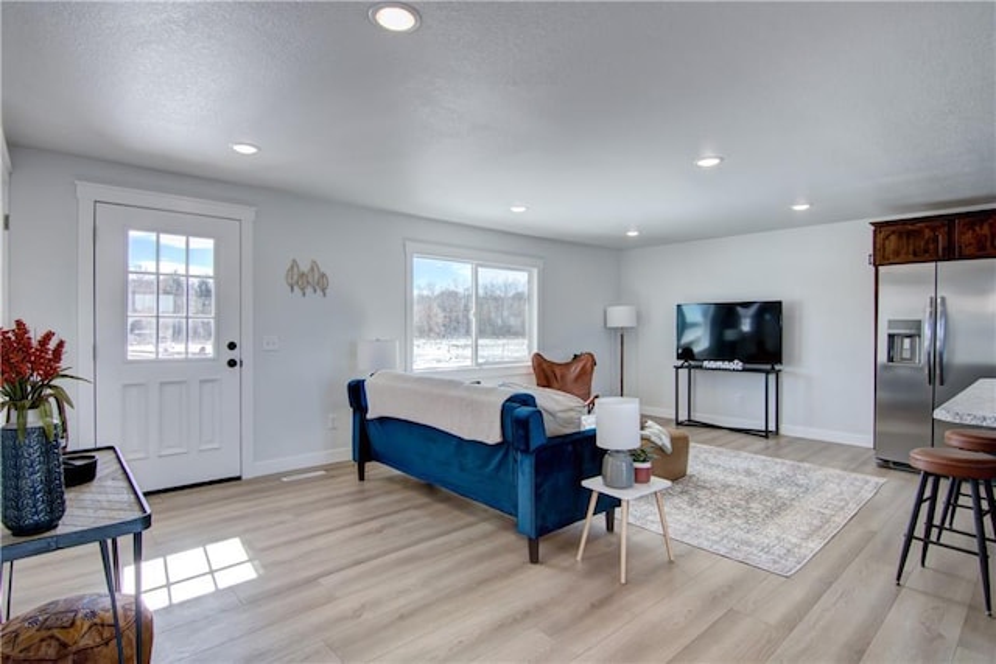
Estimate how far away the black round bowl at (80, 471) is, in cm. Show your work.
Edge pixels: (63, 469), (97, 469)
Physical size ≈ 10.8 cm
Size in the image = 97 − 63 = 34 px
Focal length ≈ 530 px
Depth = focal length × physical size / size in the image = 530 × 10.8 / 34 = 168.4 cm
